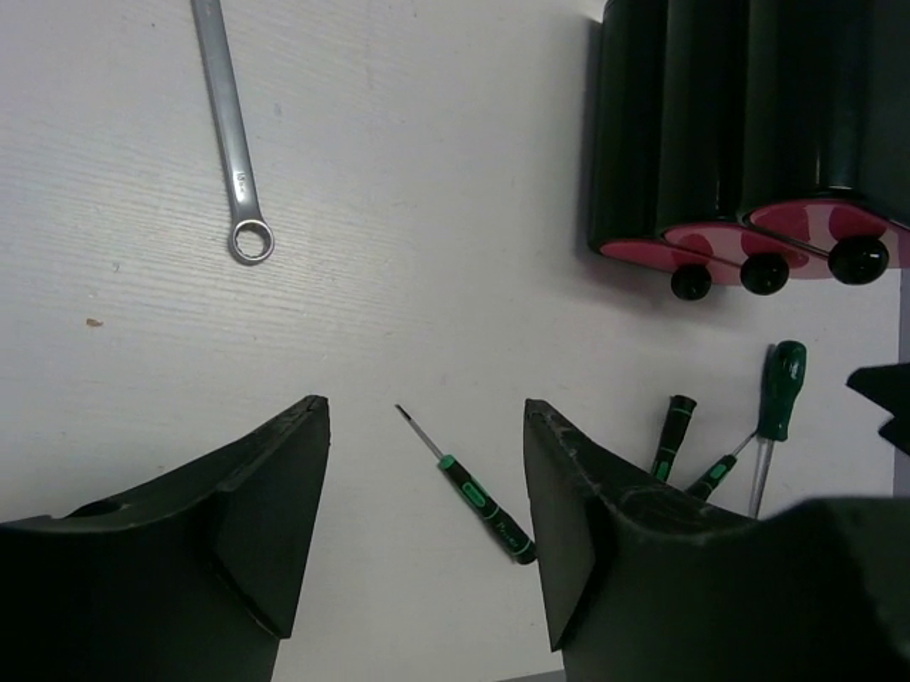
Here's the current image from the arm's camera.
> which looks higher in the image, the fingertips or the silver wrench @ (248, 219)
the silver wrench @ (248, 219)
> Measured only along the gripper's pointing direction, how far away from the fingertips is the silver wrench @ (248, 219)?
16 centimeters
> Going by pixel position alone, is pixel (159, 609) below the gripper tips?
yes
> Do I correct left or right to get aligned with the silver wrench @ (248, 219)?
left
